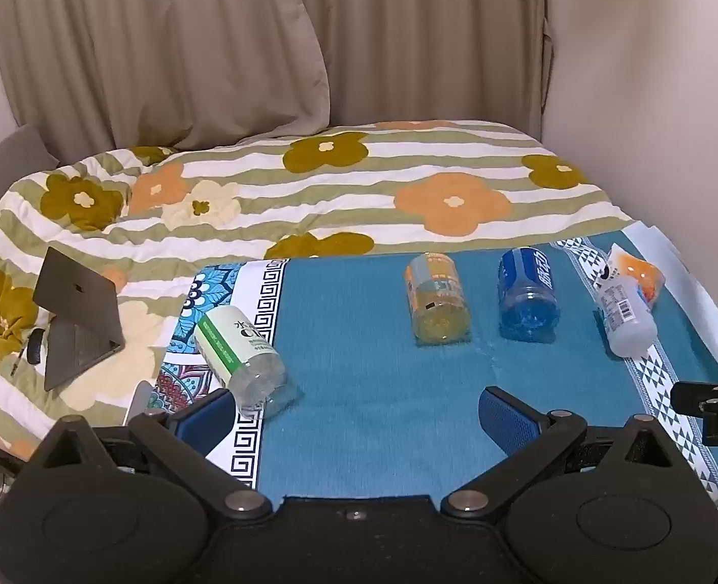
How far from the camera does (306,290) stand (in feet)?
1.488

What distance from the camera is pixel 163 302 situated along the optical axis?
2.419 feet

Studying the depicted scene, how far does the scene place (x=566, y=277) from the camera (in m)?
0.439

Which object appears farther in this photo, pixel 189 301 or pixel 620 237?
pixel 620 237

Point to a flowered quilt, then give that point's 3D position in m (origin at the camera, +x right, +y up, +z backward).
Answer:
(364,182), at (0.016, 0.291, -0.978)

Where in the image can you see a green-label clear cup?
[240, 355]

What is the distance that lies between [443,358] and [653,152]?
940 mm

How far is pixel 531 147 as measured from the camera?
1.124 m

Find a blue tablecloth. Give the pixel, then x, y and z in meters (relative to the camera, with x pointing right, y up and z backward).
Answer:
(364, 360), at (0.006, -0.068, -0.377)

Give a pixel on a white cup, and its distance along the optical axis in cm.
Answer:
[623,314], 32.3 cm

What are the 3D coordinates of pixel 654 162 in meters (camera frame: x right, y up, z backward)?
(0.814, 0.366, -0.765)

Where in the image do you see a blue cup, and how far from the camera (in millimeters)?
(527, 294), 342 millimeters

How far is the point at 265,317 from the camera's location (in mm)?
428

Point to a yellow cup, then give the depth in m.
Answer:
(438,299), 0.351 m

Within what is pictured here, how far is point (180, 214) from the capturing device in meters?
0.976

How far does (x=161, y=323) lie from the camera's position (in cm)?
69.0

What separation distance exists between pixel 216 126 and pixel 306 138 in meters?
0.433

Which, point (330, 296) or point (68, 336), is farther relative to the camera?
point (68, 336)

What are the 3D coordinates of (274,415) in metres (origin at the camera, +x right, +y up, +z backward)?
(-0.079, -0.115, -0.337)

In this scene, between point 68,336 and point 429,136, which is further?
point 429,136

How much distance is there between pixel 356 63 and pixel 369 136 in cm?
37.7

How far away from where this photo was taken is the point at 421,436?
313mm

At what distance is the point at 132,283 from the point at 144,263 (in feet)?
0.211
